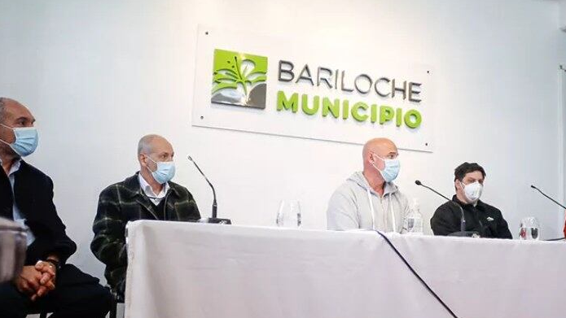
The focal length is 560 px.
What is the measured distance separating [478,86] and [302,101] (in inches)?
53.1

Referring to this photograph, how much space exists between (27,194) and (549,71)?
361cm

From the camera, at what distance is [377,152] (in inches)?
119

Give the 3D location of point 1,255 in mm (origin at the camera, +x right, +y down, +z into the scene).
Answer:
(-201, 69, 402)

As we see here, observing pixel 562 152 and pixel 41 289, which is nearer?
pixel 41 289

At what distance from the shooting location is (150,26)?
3116 mm

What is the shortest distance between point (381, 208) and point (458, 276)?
1.26m

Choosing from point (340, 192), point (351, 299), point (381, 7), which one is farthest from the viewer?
point (381, 7)

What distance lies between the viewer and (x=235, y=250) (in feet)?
4.93

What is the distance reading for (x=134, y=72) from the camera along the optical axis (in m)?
3.05

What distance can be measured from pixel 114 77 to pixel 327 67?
49.8 inches

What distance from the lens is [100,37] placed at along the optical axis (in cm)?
301

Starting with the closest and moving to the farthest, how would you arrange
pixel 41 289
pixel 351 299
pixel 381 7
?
1. pixel 351 299
2. pixel 41 289
3. pixel 381 7

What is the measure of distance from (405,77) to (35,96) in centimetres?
221

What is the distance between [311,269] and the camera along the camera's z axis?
5.13 feet

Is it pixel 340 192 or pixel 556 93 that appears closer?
pixel 340 192

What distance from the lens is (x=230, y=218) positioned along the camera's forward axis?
3.07 meters

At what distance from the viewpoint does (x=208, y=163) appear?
3.10m

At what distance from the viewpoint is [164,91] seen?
3087 millimetres

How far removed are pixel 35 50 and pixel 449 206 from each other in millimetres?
2414

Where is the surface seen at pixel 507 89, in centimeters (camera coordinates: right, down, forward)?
(160, -49, 392)

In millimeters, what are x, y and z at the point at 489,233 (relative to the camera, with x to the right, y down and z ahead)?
(1225, 439, 3256)
